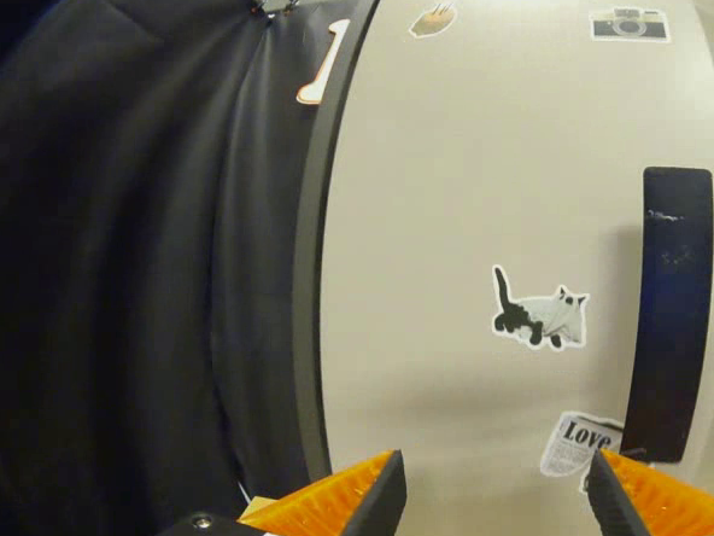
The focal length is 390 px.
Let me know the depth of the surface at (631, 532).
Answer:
It's 5.8 cm away.
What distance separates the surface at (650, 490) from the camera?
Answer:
7.1 cm.
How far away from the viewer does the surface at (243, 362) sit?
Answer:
62.7 cm.
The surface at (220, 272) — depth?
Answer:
62.2 cm, roughly.
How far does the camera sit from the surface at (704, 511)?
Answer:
About 5.0 cm.
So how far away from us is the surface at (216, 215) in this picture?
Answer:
The depth is 62.6 cm.
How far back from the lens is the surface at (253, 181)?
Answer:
Around 61.1 cm.
